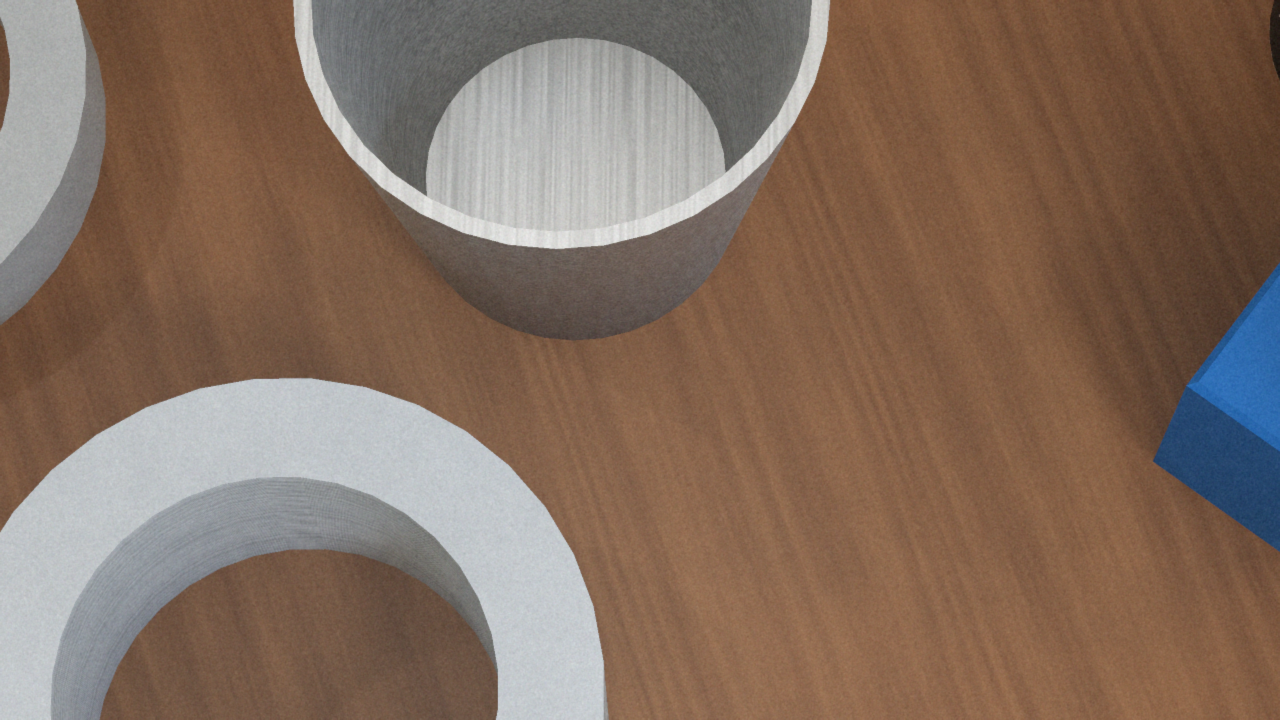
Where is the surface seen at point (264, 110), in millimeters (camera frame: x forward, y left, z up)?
(688, 72, 48)

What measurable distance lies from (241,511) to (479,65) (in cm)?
10.6

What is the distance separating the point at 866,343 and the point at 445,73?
95 mm

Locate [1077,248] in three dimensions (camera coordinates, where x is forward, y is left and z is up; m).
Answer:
(0.678, -0.083, 0.021)

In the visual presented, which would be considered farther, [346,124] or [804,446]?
[804,446]

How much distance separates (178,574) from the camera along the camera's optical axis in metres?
0.649

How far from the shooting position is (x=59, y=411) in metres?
0.670

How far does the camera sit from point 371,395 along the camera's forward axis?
0.620 meters

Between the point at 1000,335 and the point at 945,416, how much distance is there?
0.019 m

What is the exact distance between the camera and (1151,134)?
2.247 ft

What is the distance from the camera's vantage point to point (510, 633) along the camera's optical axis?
0.606m

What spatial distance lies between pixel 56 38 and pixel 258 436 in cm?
9.9

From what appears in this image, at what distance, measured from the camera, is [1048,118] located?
2.251ft

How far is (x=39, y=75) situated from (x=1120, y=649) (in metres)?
0.227

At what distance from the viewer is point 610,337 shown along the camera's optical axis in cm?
67.3

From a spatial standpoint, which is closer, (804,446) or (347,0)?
(347,0)

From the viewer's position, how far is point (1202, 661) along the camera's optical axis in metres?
0.653

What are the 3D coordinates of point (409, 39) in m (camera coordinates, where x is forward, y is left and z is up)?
(0.655, 0.042, 0.059)

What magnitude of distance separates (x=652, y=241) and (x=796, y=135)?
10.0 cm

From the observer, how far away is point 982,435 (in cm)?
66.6
